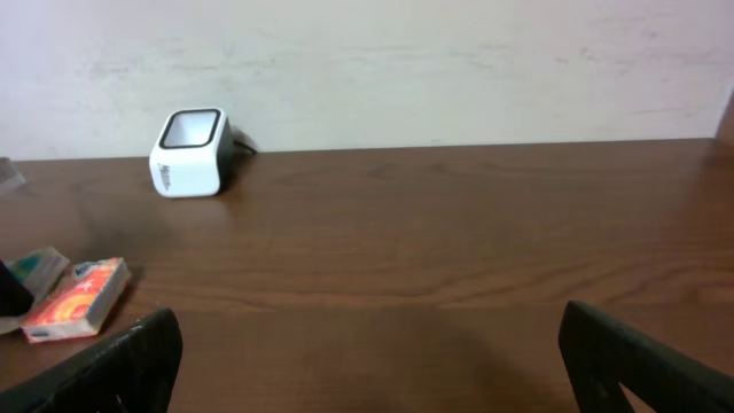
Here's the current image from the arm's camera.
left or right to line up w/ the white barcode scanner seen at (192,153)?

left

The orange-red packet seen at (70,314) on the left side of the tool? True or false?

true

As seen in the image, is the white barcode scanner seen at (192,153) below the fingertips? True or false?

false

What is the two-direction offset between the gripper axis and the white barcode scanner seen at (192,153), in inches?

left: 8.7, down: 2.6

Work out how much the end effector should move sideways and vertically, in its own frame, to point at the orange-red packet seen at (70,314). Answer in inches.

left: 9.1, down: 5.0

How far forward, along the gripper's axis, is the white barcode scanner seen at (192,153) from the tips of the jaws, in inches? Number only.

15.1

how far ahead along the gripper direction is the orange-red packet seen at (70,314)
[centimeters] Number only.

15.4

